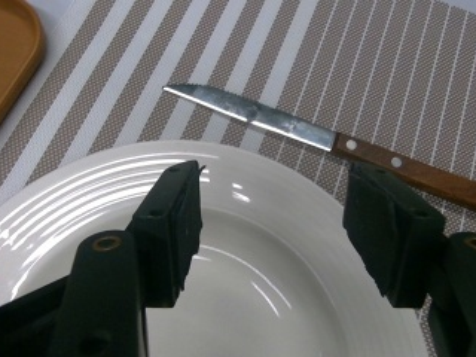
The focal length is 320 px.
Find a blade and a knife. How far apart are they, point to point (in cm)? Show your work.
Blade: pixel (228, 103), depth ~ 19.4 cm
Knife: pixel (464, 191), depth ~ 18.2 cm
Gap across the image ~ 14.5 cm
Depth gap = 19.4 - 18.2 = 1.2 cm
Distance = sqrt(gap across the image**2 + depth gap**2) = sqrt(14.5**2 + 1.2**2) = 14.5 cm
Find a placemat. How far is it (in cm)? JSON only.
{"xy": [405, 72], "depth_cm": 21.0}
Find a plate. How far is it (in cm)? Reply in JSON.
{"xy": [280, 298], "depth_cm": 15.6}
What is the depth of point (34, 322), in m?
0.063
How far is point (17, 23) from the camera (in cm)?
19.5
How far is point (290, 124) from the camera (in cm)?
19.3
